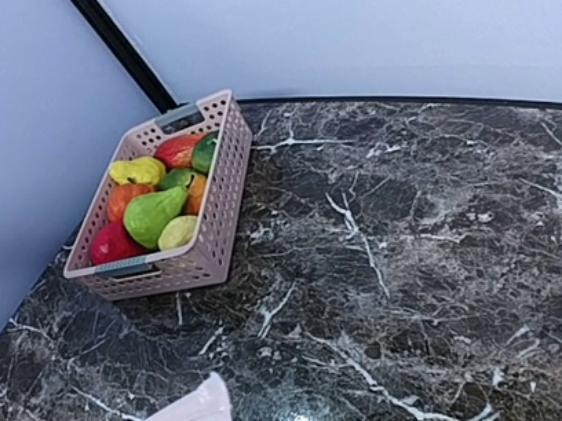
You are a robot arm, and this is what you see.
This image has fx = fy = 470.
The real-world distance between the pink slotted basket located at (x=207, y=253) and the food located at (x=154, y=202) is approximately 0.107 meters.
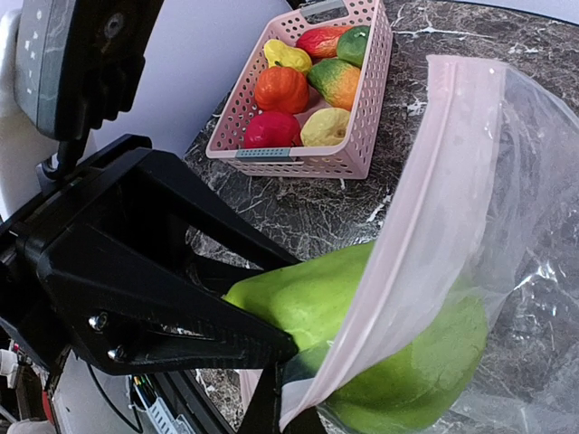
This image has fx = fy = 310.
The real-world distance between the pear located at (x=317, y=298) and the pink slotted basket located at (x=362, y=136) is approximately 0.266 meters.
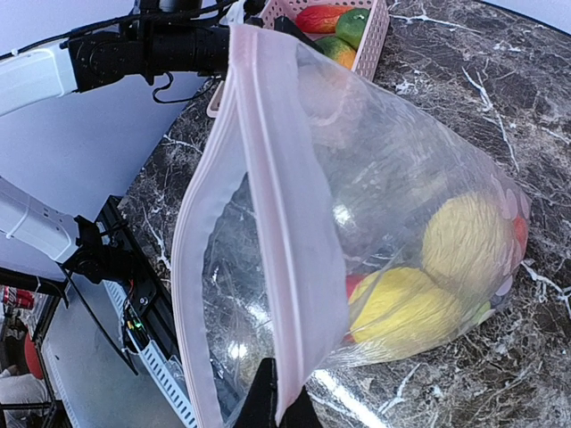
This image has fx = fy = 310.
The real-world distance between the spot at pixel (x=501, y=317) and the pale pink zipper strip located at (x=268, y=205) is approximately 0.315 meters.
